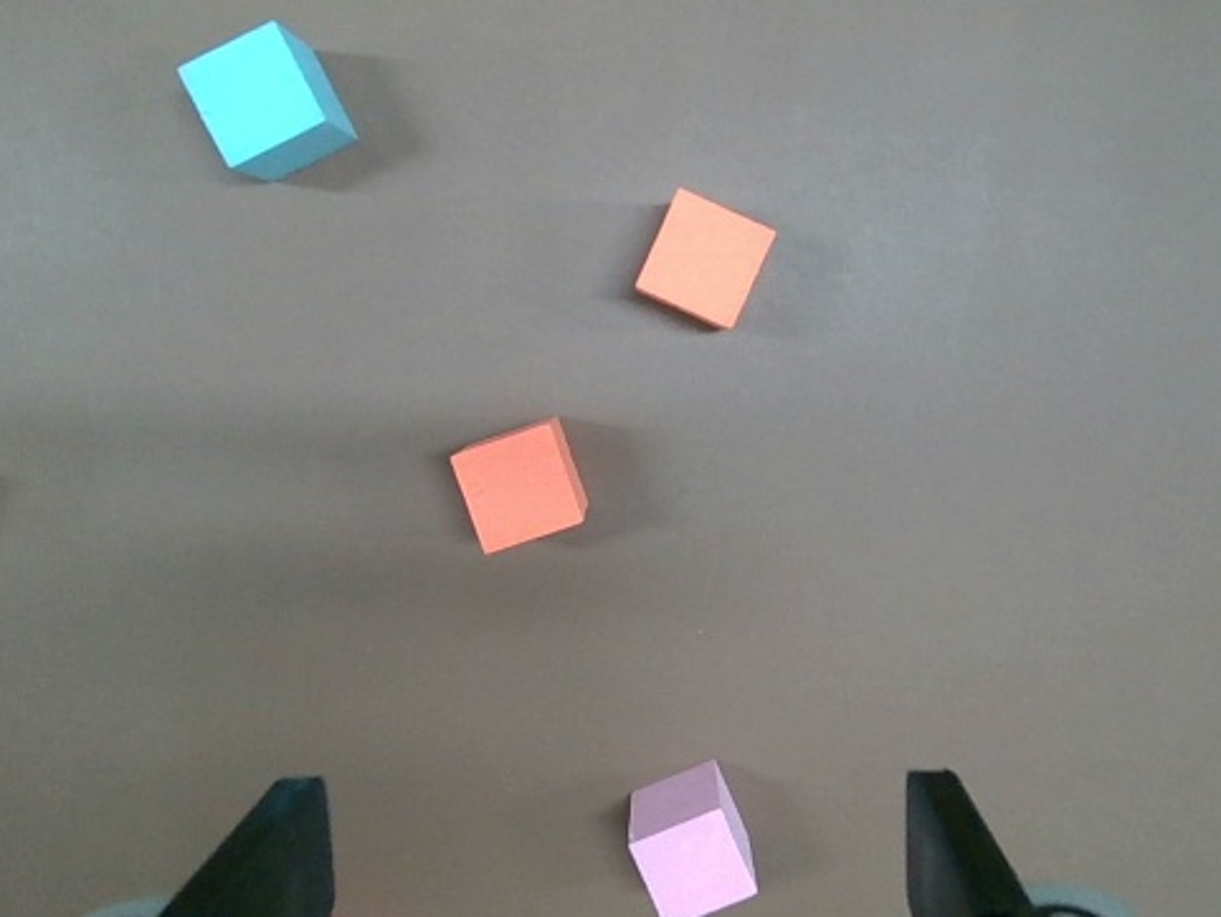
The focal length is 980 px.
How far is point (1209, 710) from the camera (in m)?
0.643
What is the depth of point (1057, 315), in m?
0.611
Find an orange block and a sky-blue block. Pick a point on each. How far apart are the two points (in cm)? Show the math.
Orange block: pixel (710, 249), depth ≈ 53.8 cm
Sky-blue block: pixel (259, 89), depth ≈ 52.1 cm
Gap in the image plane ≈ 25.5 cm
Depth gap = 53.8 − 52.1 = 1.7 cm
Distance = √(gap in the image plane² + depth gap²) = √(25.5² + 1.7²) = 25.6 cm
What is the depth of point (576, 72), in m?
0.585
